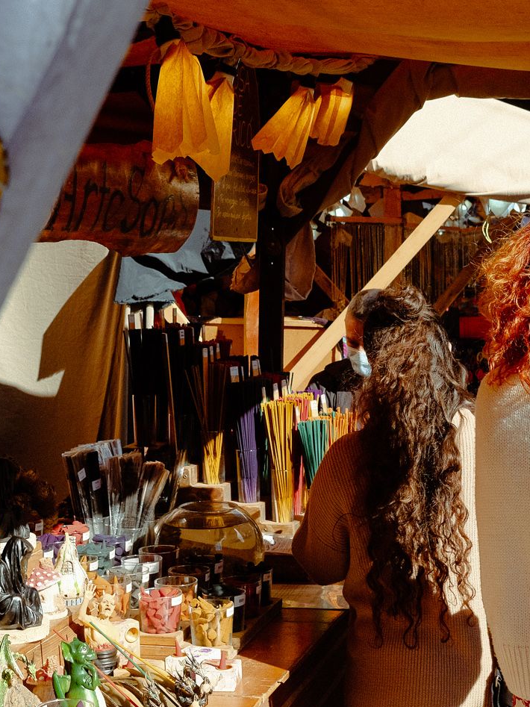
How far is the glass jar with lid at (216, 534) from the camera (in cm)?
312.9
